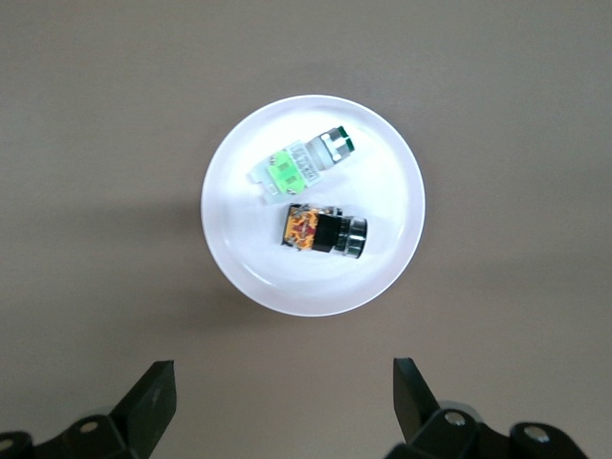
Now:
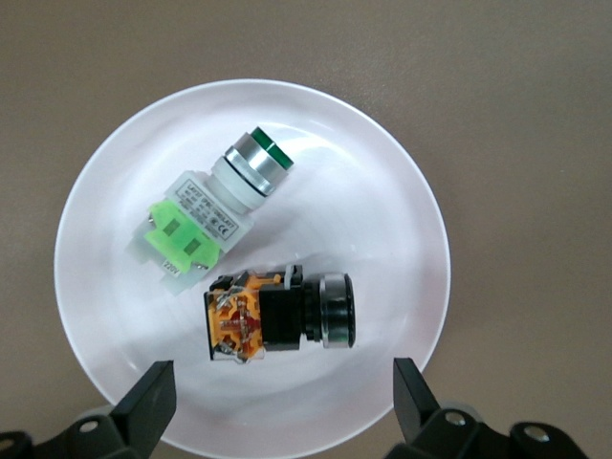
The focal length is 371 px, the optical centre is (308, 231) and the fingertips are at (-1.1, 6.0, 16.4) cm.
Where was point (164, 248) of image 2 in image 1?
[275, 176]
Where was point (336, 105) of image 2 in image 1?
[384, 124]
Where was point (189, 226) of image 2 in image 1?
[293, 168]
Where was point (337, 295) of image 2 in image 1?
[359, 228]
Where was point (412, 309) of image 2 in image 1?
[394, 250]
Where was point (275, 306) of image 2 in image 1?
[325, 224]
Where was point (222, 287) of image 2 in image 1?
[297, 206]
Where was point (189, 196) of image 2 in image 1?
[298, 153]
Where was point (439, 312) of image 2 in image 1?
[408, 255]
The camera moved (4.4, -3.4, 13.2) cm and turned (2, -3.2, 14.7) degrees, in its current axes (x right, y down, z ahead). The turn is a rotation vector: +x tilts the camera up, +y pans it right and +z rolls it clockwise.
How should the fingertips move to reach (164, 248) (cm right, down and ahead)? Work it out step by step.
Match in image 1: (275, 176)
Lens distortion: small
Without the rotation = (275, 176) rotated by (-2, 3.2, -14.7) degrees = (285, 197)
Parallax in x = 285 − 164 = 121 px
Pixels from centre = 285 − 308 = -23 px
Depth = (focal length × move right − pixels from centre × move ahead) ÷ parallax = (371 × 4.4 − (-23) × 13.2) ÷ 121 = (1632.4 − (-303.6)) ÷ 121 = 1936 ÷ 121 = 16.0 cm
Right of the camera = (x − centre x) × depth ÷ focal length = (164 − 308) × 16.0 ÷ 371 = -6.2 cm
Down from the camera = (y − centre y) × depth ÷ focal length = (248 − 231) × 16.0 ÷ 371 = 0.7 cm
From the fingertips = (right, down, depth) − fingertips = (-6.2, 0.7, 16.0) − (-1.1, 6.0, 16.4) = (-5.1, -5.3, -0.4) cm
If I closed now, would that point be between the fingertips? no
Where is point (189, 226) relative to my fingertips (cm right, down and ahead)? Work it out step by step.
Match in image 1: (293, 168)
Lens distortion: small
Without the rotation = (293, 168) rotated by (-2, 3.2, -14.7) degrees = (300, 184)
Parallax in x = 300 − 189 = 111 px
Pixels from centre = 300 − 308 = -8 px
Depth = (focal length × move right − pixels from centre × move ahead) ÷ parallax = (371 × 4.4 − (-8) × 13.2) ÷ 111 = (1632.4 − (-105.6)) ÷ 111 = 1738 ÷ 111 = 15.7 cm
Right of the camera = (x − centre x) × depth ÷ focal length = (189 − 308) × 15.7 ÷ 371 = -5.0 cm
Down from the camera = (y − centre y) × depth ÷ focal length = (226 − 231) × 15.7 ÷ 371 = -0.2 cm
From the fingertips = (right, down, depth) − fingertips = (-5.0, -0.2, 15.7) − (-1.1, 6.0, 16.4) = (-3.9, -6.2, -0.7) cm
If I closed now, would that point be between the fingertips? no
